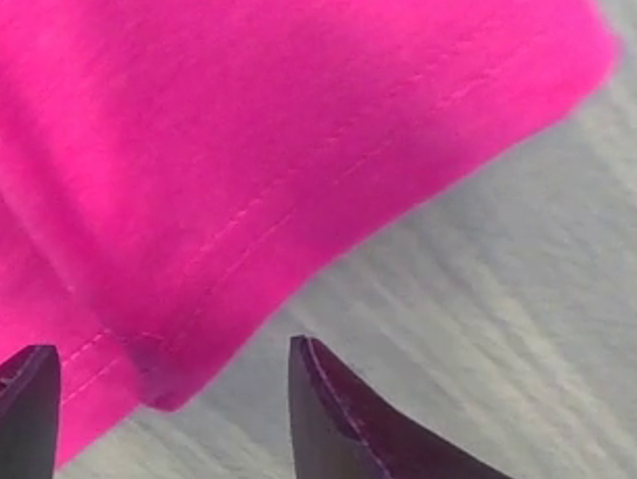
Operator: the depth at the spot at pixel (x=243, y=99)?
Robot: Estimated at 14.9 cm.
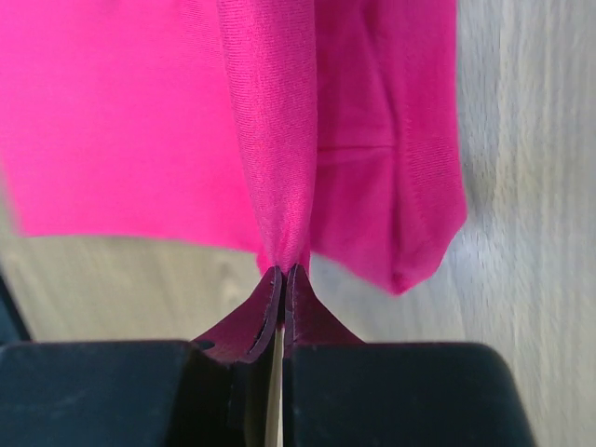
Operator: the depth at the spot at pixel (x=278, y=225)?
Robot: Estimated at 13.4 cm.
